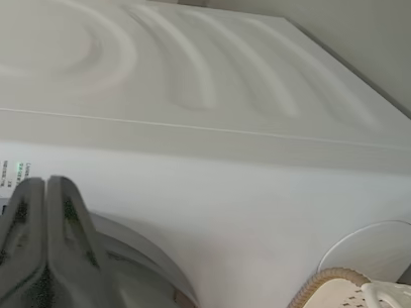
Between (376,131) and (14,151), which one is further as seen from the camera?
(376,131)

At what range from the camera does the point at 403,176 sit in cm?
56.4

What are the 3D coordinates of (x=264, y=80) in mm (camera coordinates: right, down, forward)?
(67, -93, 679)

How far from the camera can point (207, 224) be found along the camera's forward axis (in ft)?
1.737

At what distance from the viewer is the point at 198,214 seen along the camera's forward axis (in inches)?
20.45

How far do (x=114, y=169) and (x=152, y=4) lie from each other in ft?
1.571

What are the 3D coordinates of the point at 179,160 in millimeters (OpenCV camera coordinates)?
(-24, 6, 473)

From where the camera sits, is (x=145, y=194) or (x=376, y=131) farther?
(x=376, y=131)

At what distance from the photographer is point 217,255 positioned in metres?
0.560

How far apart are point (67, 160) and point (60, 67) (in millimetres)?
167

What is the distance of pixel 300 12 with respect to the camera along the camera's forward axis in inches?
36.82

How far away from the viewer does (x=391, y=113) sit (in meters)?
0.681

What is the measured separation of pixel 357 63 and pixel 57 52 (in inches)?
16.95

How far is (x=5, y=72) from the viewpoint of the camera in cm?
50.9

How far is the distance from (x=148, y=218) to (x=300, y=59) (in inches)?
15.20

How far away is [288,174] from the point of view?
20.45 inches
